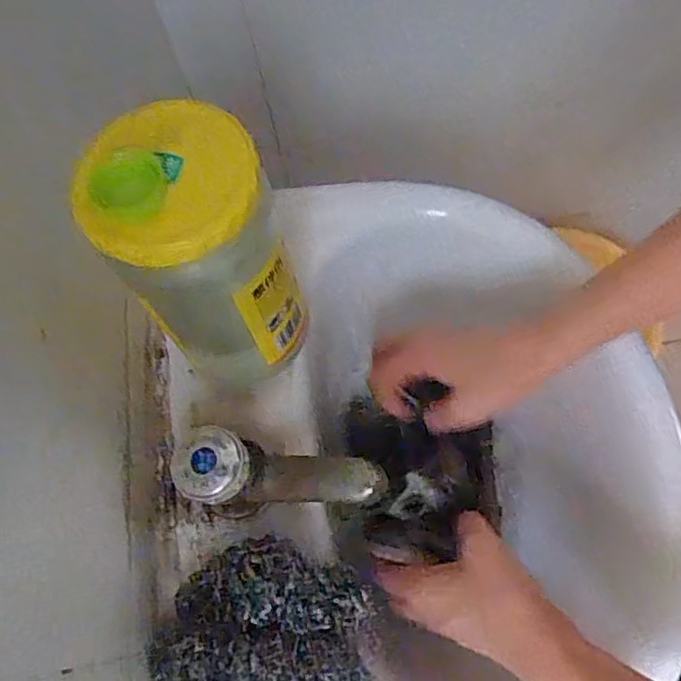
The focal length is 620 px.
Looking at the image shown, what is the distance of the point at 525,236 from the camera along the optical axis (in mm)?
460

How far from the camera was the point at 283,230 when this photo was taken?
0.436 metres

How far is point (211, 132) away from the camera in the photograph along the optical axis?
0.280 meters

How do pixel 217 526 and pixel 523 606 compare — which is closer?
pixel 523 606

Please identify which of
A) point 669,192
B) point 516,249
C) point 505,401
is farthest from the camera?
point 669,192

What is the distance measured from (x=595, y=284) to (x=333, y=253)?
0.590 feet

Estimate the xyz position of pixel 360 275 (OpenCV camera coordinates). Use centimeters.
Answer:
(1.5, -4.9, 46.1)

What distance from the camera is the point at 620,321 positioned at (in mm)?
360

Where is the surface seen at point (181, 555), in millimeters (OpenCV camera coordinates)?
(-96, 130, 375)

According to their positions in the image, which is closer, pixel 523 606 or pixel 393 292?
pixel 523 606

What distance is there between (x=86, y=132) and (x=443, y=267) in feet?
1.724

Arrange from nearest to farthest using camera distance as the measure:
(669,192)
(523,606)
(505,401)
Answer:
(523,606)
(505,401)
(669,192)

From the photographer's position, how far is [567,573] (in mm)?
402

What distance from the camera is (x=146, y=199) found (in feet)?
0.856

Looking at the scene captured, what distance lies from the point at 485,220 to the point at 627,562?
0.251m

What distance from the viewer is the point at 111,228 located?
0.838 feet

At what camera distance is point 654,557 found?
0.381 metres

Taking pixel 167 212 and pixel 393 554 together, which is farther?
pixel 393 554

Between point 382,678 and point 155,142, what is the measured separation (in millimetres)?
308

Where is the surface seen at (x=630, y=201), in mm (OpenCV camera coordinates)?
(451, -217, 967)

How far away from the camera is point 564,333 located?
376 millimetres

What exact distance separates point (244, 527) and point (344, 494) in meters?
0.085

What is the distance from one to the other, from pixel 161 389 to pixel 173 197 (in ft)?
0.593
